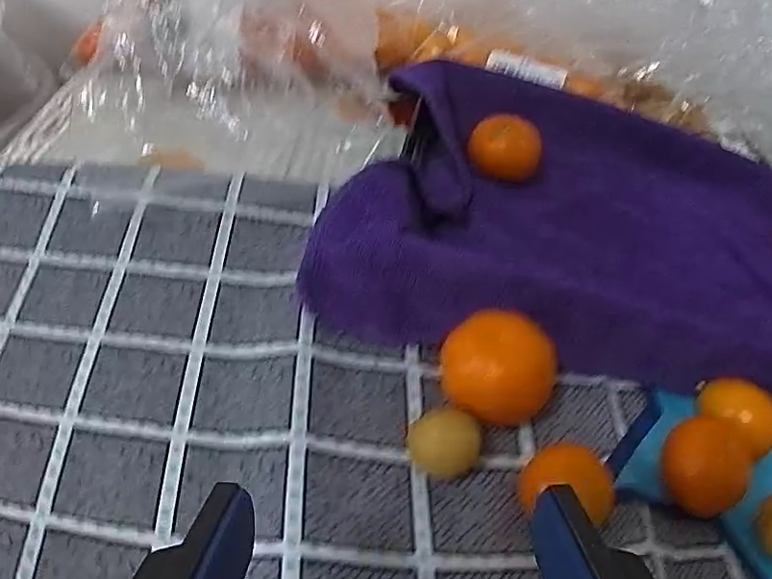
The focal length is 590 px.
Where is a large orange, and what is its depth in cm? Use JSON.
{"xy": [496, 356], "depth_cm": 20.0}
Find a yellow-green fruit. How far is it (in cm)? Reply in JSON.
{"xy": [442, 439], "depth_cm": 19.1}
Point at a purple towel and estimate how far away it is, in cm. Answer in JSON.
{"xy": [640, 243], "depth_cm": 30.5}
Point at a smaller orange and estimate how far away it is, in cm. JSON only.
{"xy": [507, 143], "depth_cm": 30.2}
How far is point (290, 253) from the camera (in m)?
0.26
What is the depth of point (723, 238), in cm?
32.9
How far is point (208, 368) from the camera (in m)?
0.21
